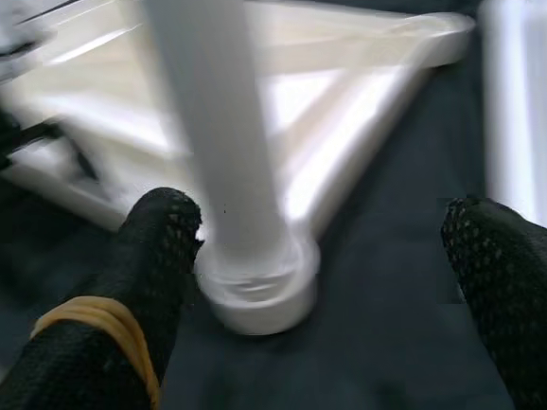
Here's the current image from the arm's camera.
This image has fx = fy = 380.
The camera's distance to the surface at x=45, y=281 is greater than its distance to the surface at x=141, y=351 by 8.3 inches.
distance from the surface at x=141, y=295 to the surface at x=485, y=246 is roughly 2.7 inches
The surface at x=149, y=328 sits 2.6 inches from the camera.
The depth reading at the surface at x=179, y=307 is 3.1 inches.
